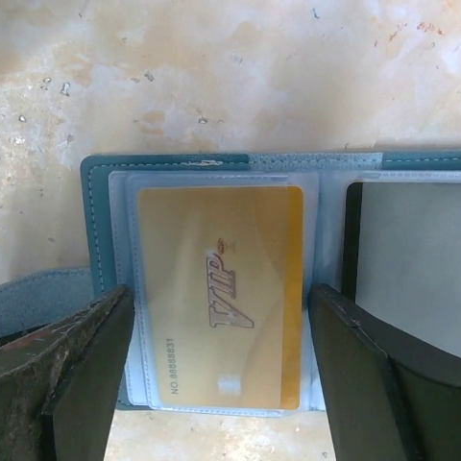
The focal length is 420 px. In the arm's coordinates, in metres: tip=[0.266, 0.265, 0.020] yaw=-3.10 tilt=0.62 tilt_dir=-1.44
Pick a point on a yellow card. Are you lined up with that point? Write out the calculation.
Yellow card: pixel (222, 232)
Going straight down, the gripper lands at: (221, 290)
Offset right in the picture ≈ 0.000 m
Offset up in the picture ≈ 0.022 m
Picture right, in the arm's axes = (cos(yaw), sin(yaw)) = (cos(-3.10), sin(-3.10)) = (-0.999, -0.042)
Picture up, in the arm's axes = (-sin(yaw), cos(yaw)) = (0.042, -0.999)
Move = offset right × picture right + offset up × picture up = 0.000 × (-0.999, -0.042) + 0.022 × (0.042, -0.999) = (0.001, -0.022) m
New position = tip + move = (0.266, 0.265) + (0.001, -0.022) = (0.267, 0.243) m
Distance to move = √(0.001² + (-0.022)²) = 0.022 m
Lined up (within 0.02 m)? 0.022 ≥ 0.02, so no
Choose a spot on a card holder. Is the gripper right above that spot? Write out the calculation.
Card holder: pixel (120, 177)
Going straight down, the gripper lands at: (221, 290)
Offset right in the picture ≈ -0.034 m
Offset up in the picture ≈ 0.039 m
Picture right, in the arm's axes = (cos(yaw), sin(yaw)) = (cos(-3.10), sin(-3.10)) = (-0.999, -0.042)
Picture up, in the arm's axes = (-sin(yaw), cos(yaw)) = (0.042, -0.999)
Move = offset right × picture right + offset up × picture up = -0.034 × (-0.999, -0.042) + 0.039 × (0.042, -0.999) = (0.036, -0.038) m
New position = tip + move = (0.266, 0.265) + (0.036, -0.038) = (0.302, 0.227) m
Distance to move = √(0.036² + (-0.038)²) = 0.052 m
Lined up (within 0.02 m)? 0.052 ≥ 0.02, so no
